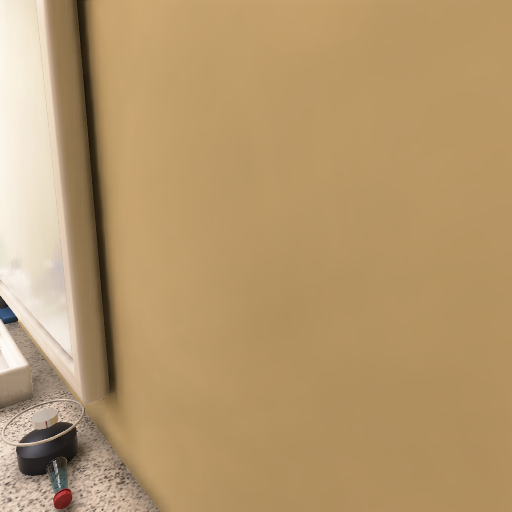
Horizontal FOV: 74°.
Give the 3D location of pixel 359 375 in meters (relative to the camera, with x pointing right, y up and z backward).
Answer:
(0.062, -0.072, -0.204)

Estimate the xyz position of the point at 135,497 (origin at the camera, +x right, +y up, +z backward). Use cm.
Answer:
(-16.9, -33.8, -47.5)

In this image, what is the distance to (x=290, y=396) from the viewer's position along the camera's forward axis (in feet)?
0.814

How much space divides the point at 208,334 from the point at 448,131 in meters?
0.246

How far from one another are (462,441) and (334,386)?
7.3 cm

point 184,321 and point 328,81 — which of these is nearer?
point 328,81

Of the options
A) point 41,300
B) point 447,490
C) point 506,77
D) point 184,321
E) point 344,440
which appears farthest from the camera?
point 41,300

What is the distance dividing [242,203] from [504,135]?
0.543ft

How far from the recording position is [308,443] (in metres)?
0.241

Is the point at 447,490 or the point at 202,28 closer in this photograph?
the point at 447,490

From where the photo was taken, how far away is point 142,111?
356 mm

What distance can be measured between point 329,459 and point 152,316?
249 millimetres

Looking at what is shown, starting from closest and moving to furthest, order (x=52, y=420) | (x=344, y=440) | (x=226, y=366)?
(x=344, y=440) → (x=226, y=366) → (x=52, y=420)

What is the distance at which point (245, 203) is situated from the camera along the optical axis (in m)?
0.258

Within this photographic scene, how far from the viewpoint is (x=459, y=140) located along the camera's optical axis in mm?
151

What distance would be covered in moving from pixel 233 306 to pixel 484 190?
0.637 ft

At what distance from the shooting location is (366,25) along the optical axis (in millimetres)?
175

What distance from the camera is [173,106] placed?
31.3 centimetres

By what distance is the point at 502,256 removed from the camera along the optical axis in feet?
0.476

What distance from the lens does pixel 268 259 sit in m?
0.247

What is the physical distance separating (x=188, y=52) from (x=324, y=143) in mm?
167

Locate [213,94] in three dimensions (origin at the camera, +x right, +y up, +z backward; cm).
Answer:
(-3.4, 12.8, -27.0)
